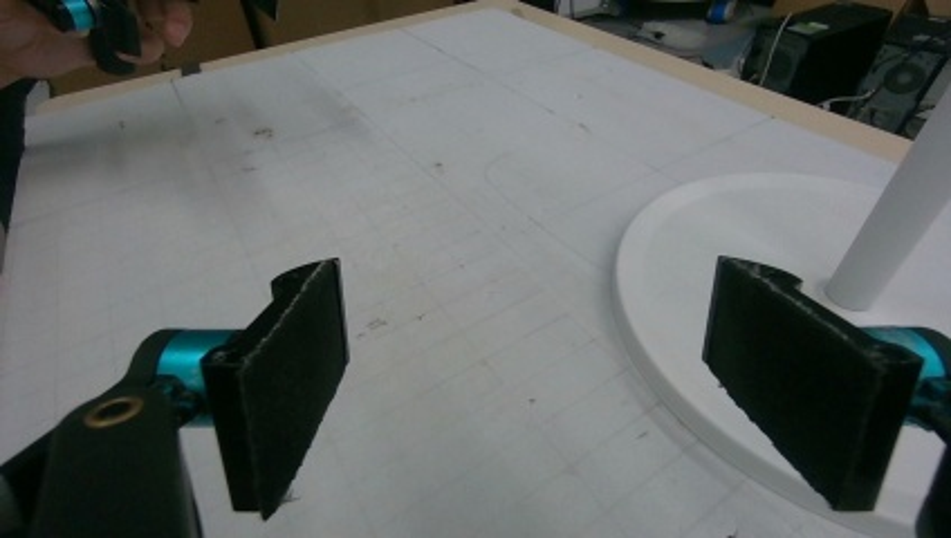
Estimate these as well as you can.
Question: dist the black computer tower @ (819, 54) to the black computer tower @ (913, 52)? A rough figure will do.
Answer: 21 centimeters

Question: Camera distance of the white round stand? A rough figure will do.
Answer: 26 centimeters

